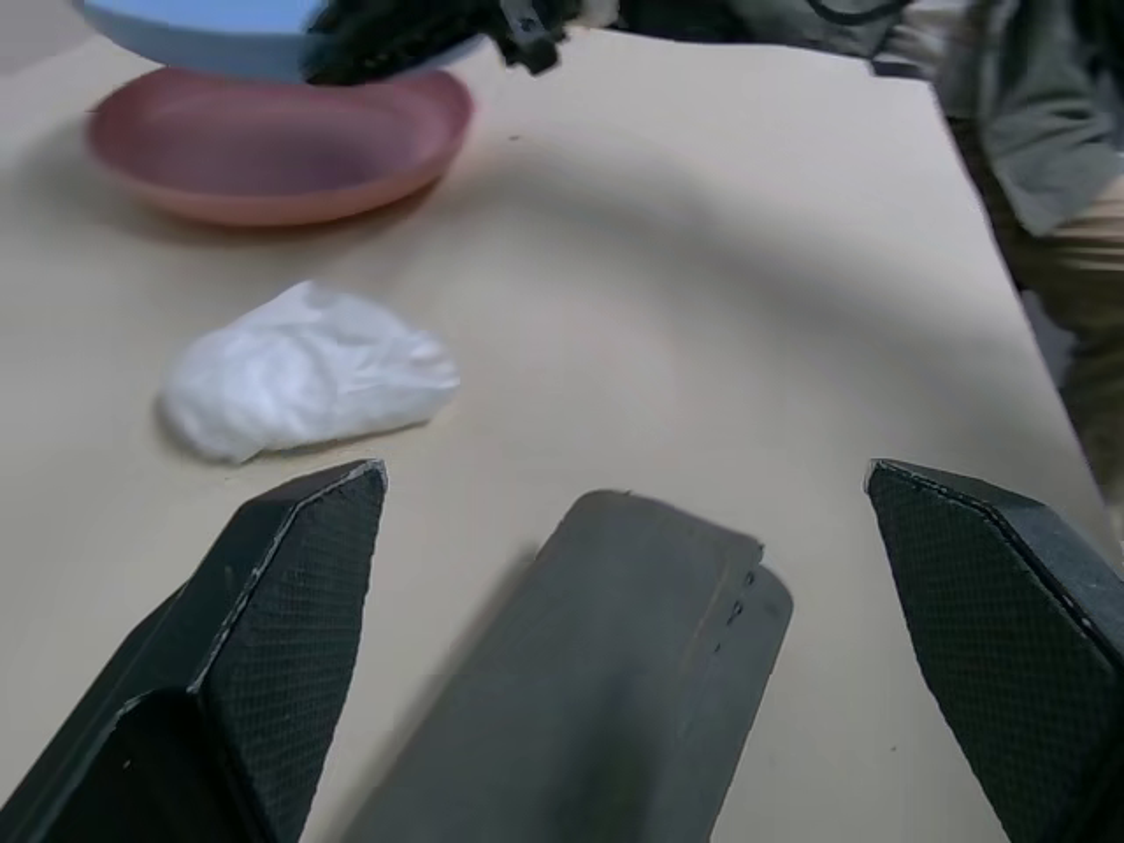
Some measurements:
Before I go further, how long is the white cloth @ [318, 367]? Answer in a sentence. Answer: The maximum extent of the white cloth @ [318, 367] is roughly 9 centimetres.
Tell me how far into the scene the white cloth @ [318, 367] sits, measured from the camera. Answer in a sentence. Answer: The white cloth @ [318, 367] lies at roughly 23 centimetres from the camera.
